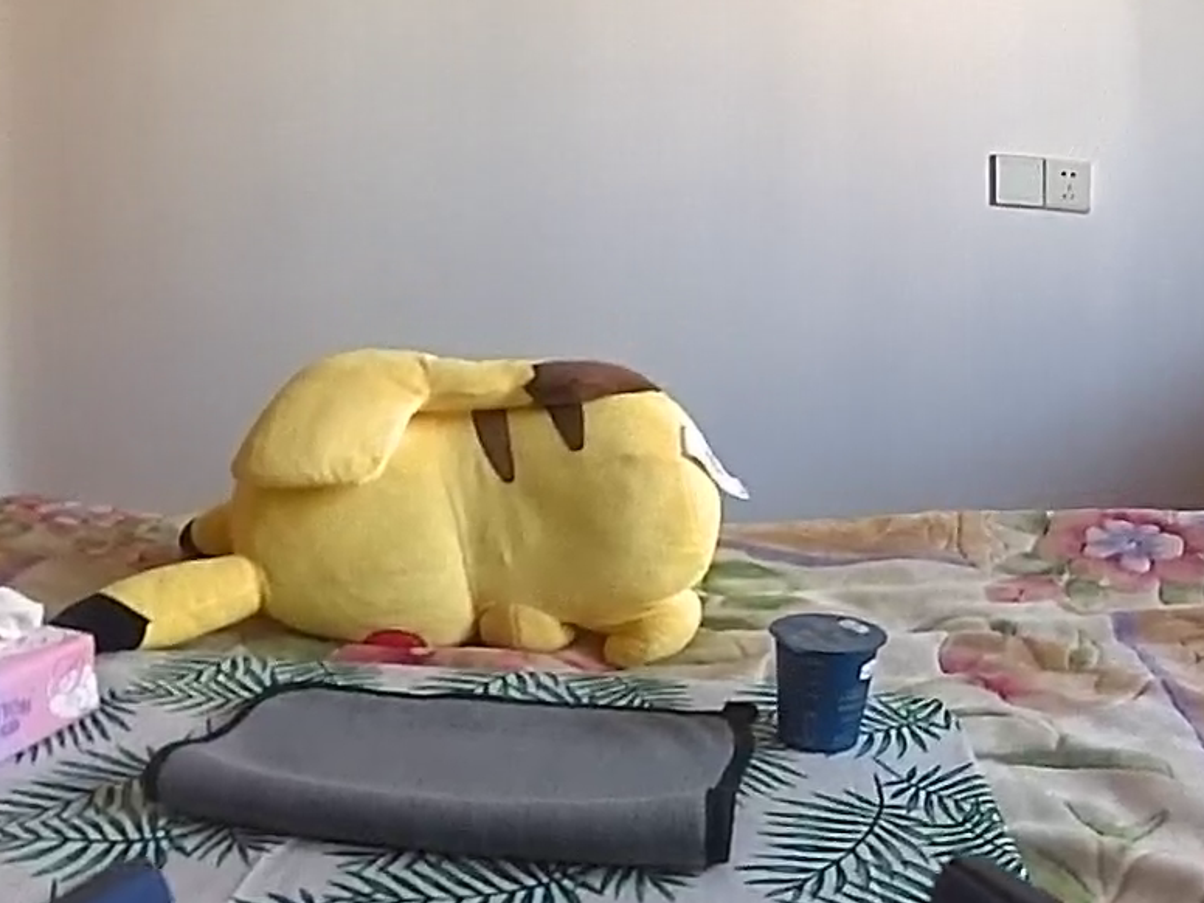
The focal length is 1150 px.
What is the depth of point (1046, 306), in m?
1.648
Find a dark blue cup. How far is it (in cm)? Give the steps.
Pixel: (823, 652)
Edge pixels: (829, 615), (829, 751)
Apparent size = 751 − 615 = 136 px
Real size ≈ 7.7 cm
Depth = focal length × real size / apparent size = 1150 × 7.7 / 136 = 65.1 cm
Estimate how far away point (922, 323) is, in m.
1.691
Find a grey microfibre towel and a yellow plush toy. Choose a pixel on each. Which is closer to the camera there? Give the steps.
Grey microfibre towel: pixel (408, 771), depth ≈ 57.5 cm
Yellow plush toy: pixel (520, 506), depth ≈ 83.1 cm
Depths: 57.5 < 83.1
Closer to the camera: grey microfibre towel
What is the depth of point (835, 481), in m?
1.786
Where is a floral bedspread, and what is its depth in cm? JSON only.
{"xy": [1167, 765], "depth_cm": 62.7}
